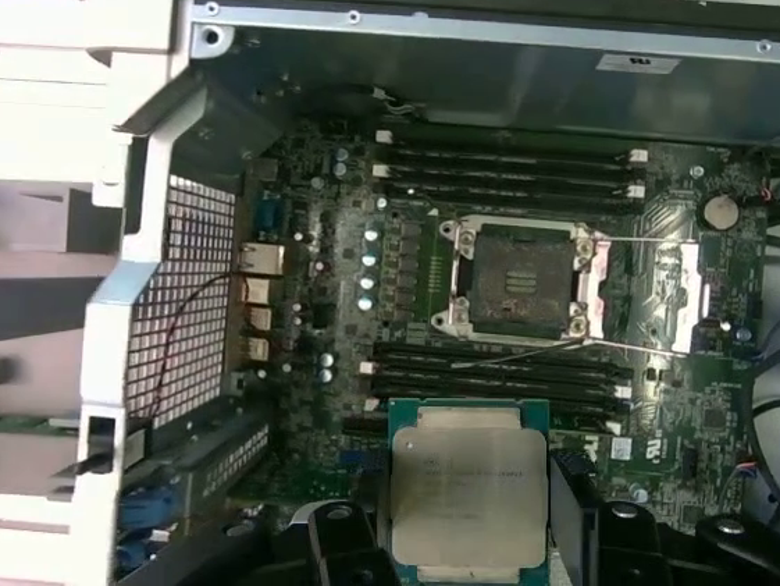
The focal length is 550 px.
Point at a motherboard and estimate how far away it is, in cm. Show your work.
Position in the image: (576, 272)
Endpoints: (251, 309), (756, 336)
Size in pixels = sqrt((756 - 251)**2 + (336 - 309)**2) = 506 px
Real size ~ 30.2 cm
Depth = focal length * real size / size in pixels = 550 * 30.2 / 506 = 32.8 cm
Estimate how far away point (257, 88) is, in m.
0.251
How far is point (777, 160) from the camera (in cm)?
34.2
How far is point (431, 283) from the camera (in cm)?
33.7
